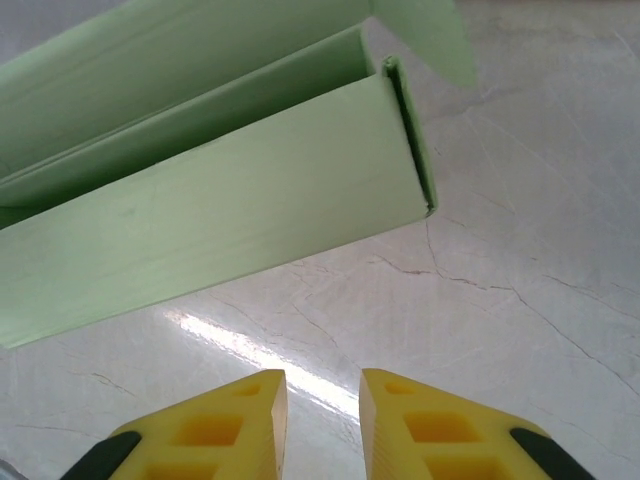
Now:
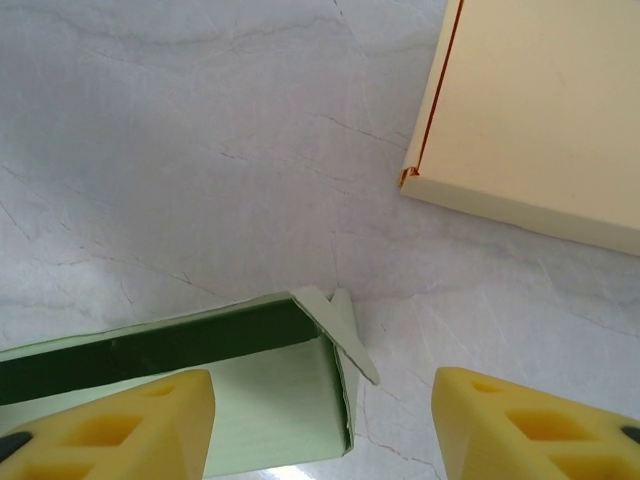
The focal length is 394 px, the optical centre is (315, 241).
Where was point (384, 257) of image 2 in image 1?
[427, 73]
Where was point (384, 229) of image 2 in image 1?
[422, 42]
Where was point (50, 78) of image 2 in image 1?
out of view
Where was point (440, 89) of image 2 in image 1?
out of view
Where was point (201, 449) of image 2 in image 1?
on the gripper
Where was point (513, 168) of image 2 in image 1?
out of view
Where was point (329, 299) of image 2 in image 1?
hidden
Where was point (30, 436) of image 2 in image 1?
on the gripper
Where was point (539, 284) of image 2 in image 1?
[619, 61]
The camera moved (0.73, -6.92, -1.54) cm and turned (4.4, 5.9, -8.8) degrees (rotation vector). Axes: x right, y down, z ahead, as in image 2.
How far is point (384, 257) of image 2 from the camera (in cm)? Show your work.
Same point in image 1: (427, 73)
Lens distortion: small
Corrected for the turn = (427, 73) rotated by (-4.4, -5.9, 8.8) degrees = (403, 126)
Disparity in y = 126 - 257 = -131 px
Pixels from centre = 126 - 241 = -115 px
Depth = (focal length * move down - pixels from centre * move ahead) / disparity = (394 * (-6.92) - (-115) * (-1.54)) / (-131) = (-2726.48 - 177.1) / (-131) = -2903.58 / (-131) = 22.2 cm
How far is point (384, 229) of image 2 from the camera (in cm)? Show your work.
Same point in image 1: (422, 42)
Lens distortion: small
Corrected for the turn = (422, 42) rotated by (-4.4, -5.9, 8.8) degrees = (402, 97)
Disparity in y = 97 - 229 = -132 px
Pixels from centre = 97 - 241 = -144 px
Depth = (focal length * move down - pixels from centre * move ahead) / disparity = (394 * (-6.92) - (-144) * (-1.54)) / (-132) = (-2726.48 - 221.76) / (-132) = -2948.24 / (-132) = 22.3 cm
